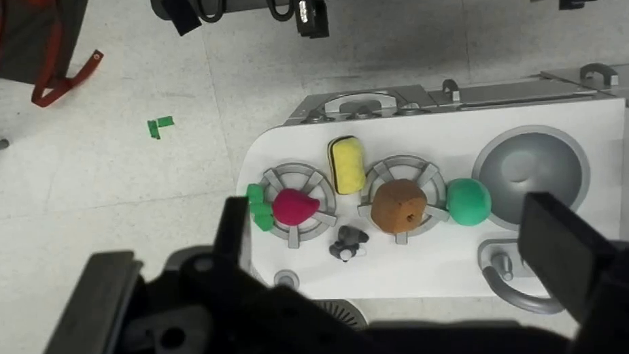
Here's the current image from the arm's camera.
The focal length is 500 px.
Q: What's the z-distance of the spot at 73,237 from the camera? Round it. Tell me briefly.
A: 143 cm.
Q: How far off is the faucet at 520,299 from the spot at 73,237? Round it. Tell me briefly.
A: Roughly 123 cm.
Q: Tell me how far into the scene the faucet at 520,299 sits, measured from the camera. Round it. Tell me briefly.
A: About 67 cm.
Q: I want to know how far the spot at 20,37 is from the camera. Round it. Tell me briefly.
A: Roughly 117 cm from the viewpoint.
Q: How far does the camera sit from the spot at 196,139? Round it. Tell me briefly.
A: 129 cm or so.
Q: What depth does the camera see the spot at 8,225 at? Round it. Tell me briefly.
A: Estimated at 144 cm.
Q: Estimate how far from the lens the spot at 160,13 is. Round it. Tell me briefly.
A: 52 cm.
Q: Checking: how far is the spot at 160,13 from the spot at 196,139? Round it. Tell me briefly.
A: Best guess: 78 cm.
